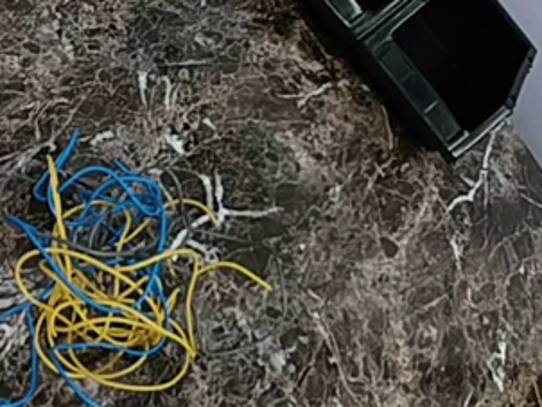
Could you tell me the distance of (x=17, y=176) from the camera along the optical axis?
29.1 cm

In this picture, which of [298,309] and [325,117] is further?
[325,117]

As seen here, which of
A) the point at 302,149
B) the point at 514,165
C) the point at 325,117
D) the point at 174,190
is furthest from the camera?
the point at 514,165

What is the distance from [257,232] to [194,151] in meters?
0.061

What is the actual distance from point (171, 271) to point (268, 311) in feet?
0.208

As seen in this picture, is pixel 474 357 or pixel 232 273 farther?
pixel 474 357

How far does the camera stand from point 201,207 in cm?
35.0

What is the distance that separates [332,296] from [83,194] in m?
0.165

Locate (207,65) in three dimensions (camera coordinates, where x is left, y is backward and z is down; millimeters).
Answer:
(43, -399, -91)

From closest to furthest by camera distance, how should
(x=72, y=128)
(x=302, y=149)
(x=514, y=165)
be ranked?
(x=72, y=128), (x=302, y=149), (x=514, y=165)

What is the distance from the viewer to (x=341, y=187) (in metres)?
0.425

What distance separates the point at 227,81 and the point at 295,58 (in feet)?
0.247

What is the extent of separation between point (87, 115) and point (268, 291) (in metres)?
0.143

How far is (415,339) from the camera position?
40.6 centimetres

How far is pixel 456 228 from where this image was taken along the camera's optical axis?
0.486m

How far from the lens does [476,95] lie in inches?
22.39

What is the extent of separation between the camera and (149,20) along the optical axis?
0.384 metres

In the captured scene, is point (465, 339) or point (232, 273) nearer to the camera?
point (232, 273)

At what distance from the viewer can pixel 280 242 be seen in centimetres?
37.4

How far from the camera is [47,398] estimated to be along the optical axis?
0.257 metres

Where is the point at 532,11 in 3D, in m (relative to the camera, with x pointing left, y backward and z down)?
(-0.295, -0.630, -0.216)

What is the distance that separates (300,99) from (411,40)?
169 mm

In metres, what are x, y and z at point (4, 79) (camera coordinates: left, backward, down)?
(0.144, -0.306, -0.064)
